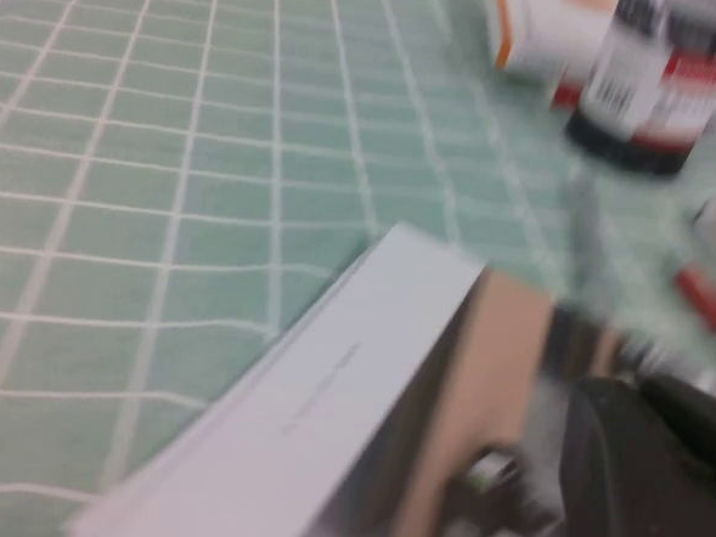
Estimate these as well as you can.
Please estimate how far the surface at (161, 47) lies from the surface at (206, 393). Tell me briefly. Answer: approx 0.313 metres
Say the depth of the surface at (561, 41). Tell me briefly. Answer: About 0.552 metres from the camera.
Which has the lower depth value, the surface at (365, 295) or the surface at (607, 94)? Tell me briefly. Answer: That would be the surface at (365, 295).
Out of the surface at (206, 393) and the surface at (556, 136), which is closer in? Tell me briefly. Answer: the surface at (206, 393)
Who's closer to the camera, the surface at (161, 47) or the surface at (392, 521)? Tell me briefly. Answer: That's the surface at (392, 521).
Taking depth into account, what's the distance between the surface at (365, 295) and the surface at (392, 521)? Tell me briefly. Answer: The distance is about 0.108 metres.
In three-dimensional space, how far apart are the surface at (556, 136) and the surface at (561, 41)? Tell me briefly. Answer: Best guess: 0.088 metres.
